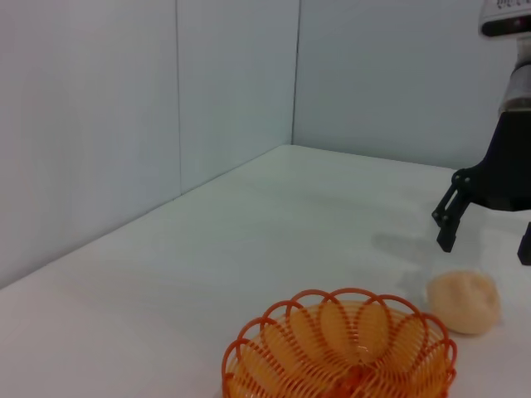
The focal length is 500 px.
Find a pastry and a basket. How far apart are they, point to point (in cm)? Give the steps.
Pastry: pixel (465, 301), depth ~ 43.9 cm
Basket: pixel (340, 351), depth ~ 38.3 cm
Difference across the image ~ 11.9 cm
Depth difference = 43.9 - 38.3 = 5.6 cm
Straight-line distance = sqrt(difference across the image**2 + depth difference**2) = sqrt(11.9**2 + 5.6**2) = 13.2 cm
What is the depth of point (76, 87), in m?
0.521
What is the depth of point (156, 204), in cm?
68.4
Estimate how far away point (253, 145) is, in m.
0.899
